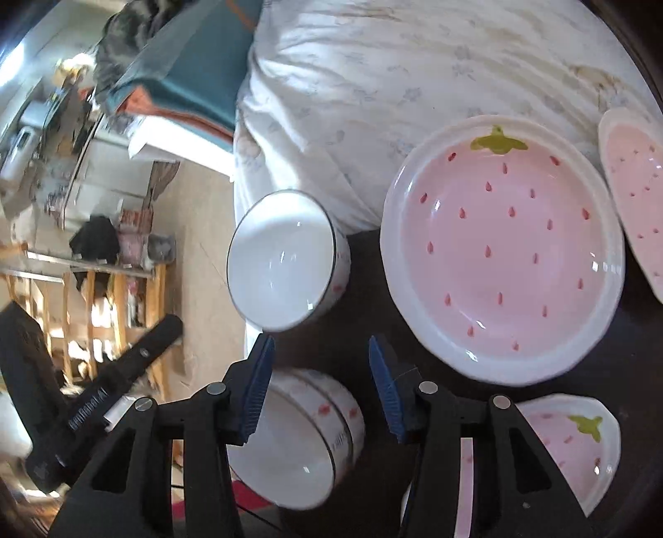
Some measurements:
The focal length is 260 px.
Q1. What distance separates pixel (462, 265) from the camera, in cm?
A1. ~16.9 cm

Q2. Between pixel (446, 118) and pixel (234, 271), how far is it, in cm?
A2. ~25.0 cm

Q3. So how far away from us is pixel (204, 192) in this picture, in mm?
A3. ~1270 mm

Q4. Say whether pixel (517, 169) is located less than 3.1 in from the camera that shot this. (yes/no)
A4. no

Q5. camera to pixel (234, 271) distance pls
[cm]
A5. ~22.7 cm

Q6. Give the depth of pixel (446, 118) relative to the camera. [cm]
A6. ~18.7 cm

